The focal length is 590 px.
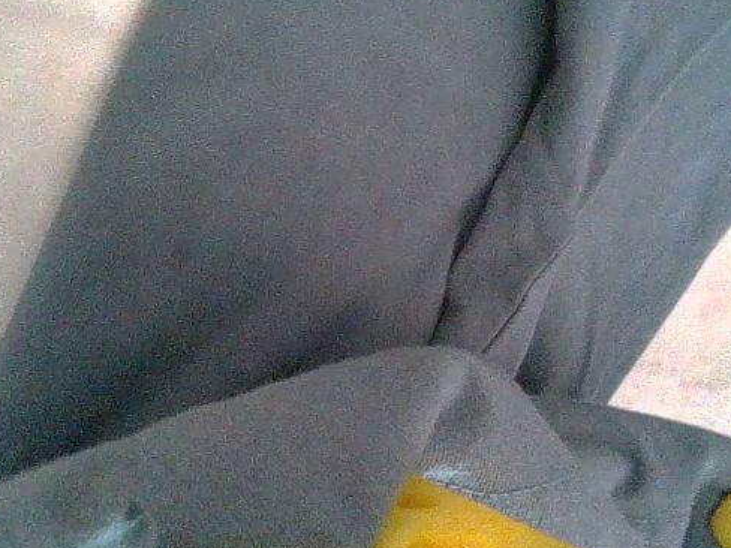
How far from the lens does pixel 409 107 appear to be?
6.24 inches

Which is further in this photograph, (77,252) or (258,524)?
(77,252)

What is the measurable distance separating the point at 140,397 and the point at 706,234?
24.2 cm

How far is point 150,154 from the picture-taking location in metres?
0.13

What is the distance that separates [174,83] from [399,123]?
0.196 ft

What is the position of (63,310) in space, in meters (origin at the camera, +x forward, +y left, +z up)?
(0.131, 0.068, -0.008)

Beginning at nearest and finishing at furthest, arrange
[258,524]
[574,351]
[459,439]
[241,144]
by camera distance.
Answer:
[258,524] → [459,439] → [241,144] → [574,351]

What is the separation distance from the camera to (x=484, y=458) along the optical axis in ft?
0.32

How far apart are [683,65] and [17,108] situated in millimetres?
207

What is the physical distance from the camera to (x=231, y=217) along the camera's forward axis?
144mm

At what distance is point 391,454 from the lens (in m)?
0.07

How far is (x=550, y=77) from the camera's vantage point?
17.7 cm

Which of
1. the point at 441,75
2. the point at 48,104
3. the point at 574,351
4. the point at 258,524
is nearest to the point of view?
the point at 258,524

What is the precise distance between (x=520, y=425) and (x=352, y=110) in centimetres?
8.8

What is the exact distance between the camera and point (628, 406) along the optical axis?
289 millimetres

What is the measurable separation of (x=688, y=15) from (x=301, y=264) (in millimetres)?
157

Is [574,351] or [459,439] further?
[574,351]

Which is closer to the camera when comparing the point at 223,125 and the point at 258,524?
the point at 258,524

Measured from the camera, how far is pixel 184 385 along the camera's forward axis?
0.502 ft

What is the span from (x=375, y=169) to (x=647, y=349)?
0.613 feet

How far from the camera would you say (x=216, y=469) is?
6.9 cm

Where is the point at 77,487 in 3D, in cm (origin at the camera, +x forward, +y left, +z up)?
(7.2, 3.6, -2.7)

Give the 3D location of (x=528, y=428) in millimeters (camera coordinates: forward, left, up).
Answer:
(107, -30, -28)
